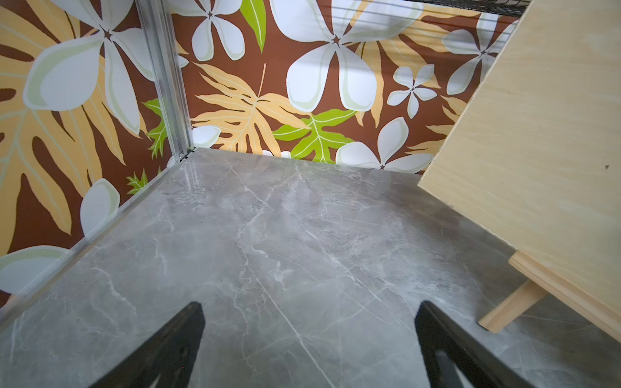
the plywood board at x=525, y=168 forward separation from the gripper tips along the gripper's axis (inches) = 5.1
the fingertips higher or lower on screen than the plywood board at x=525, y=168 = lower
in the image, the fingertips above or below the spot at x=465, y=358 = above
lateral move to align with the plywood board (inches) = right 8.0
